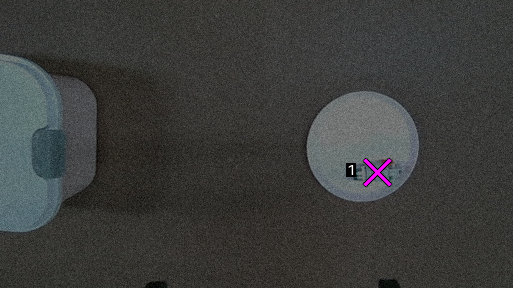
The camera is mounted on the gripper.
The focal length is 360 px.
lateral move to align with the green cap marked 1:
right 0.146 meters
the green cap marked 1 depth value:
0.575 meters
